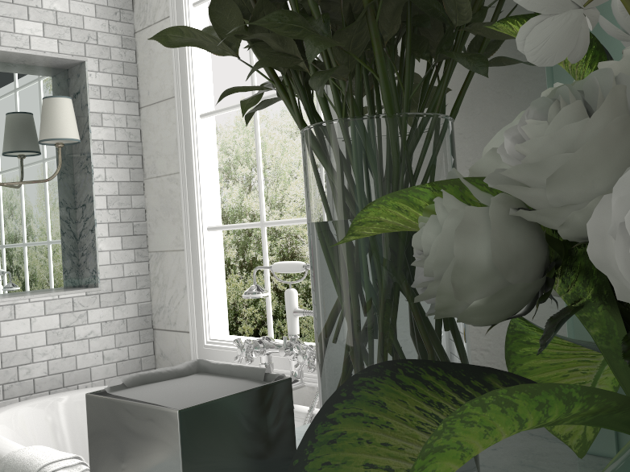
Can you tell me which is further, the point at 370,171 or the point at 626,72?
the point at 370,171

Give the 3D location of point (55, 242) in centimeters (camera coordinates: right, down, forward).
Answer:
(-125, 3, 346)

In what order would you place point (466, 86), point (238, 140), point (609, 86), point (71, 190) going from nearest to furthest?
point (609, 86) < point (466, 86) < point (71, 190) < point (238, 140)

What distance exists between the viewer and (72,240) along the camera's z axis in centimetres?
352

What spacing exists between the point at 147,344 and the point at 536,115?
3.41 metres

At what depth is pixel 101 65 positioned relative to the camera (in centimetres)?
345

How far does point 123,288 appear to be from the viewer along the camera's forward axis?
3.50 metres

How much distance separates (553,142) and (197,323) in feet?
10.2

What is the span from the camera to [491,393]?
0.28 metres

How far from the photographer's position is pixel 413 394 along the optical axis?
38cm

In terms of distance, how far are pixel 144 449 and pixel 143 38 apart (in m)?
3.30

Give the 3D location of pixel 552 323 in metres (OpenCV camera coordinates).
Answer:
(0.14, 0.05, 0.41)

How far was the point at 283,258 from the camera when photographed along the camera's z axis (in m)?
10.6

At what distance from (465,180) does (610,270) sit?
0.12m

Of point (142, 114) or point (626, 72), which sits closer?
point (626, 72)

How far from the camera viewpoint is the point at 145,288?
3587 millimetres

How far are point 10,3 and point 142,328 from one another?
163 cm

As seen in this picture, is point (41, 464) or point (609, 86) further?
point (41, 464)

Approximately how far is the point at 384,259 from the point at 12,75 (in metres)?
3.26

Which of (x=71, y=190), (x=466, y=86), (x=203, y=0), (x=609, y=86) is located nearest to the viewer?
(x=609, y=86)

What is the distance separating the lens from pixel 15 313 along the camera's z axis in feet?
10.3

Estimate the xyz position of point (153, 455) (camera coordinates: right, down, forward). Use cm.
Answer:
(-11, 16, 51)

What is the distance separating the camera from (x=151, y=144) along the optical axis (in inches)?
139
